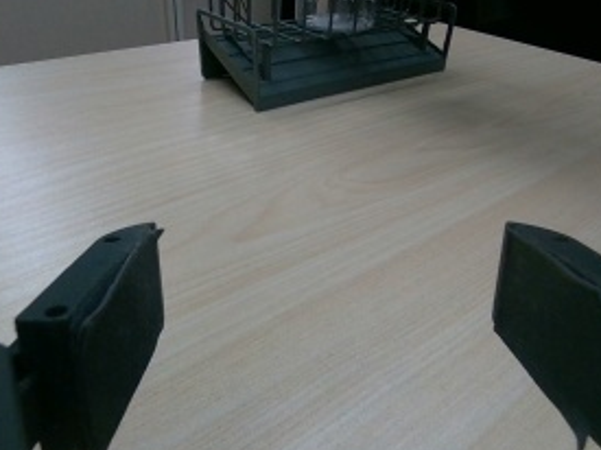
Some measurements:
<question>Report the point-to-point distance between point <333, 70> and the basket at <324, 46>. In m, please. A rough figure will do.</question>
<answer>0.04 m</answer>
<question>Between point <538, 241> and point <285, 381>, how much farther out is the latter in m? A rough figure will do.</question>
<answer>0.09 m</answer>
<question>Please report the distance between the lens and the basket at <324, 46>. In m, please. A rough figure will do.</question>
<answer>0.44 m</answer>
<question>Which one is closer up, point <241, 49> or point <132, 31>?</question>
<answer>Point <241, 49></answer>
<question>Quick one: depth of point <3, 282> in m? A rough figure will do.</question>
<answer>0.20 m</answer>
